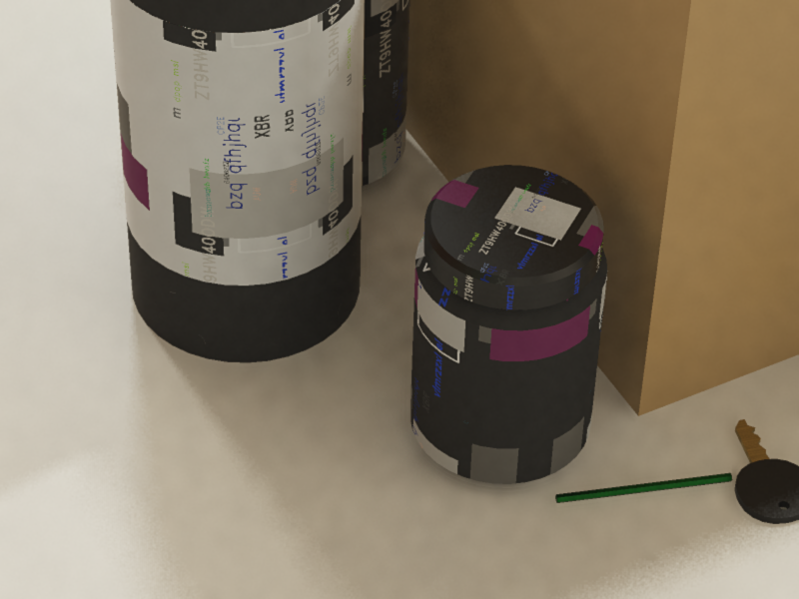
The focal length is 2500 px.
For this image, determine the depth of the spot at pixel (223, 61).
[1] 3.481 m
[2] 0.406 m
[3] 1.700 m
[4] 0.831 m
4
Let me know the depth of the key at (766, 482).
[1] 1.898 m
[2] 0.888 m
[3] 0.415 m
2
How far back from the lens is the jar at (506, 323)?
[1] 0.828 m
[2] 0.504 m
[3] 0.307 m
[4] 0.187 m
1
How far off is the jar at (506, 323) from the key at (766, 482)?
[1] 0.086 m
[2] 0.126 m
2
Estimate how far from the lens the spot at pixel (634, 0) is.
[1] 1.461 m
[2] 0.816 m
2
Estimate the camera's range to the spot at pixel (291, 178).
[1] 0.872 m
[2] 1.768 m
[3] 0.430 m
1
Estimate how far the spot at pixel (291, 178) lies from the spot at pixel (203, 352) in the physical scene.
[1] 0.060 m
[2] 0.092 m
2
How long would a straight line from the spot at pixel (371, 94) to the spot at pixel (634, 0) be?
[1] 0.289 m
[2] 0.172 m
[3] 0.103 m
2
